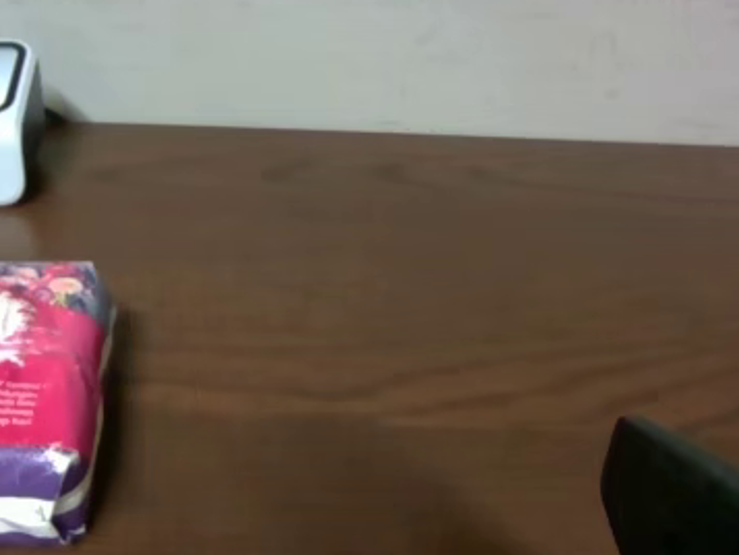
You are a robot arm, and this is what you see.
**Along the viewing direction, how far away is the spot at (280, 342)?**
~36.2 centimetres.

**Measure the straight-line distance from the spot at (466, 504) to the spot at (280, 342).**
~12.5 centimetres.

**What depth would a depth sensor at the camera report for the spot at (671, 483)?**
~8.8 centimetres.

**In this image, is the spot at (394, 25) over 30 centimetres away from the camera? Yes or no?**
Yes.

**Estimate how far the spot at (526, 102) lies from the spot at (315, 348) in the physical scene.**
~35.5 centimetres.

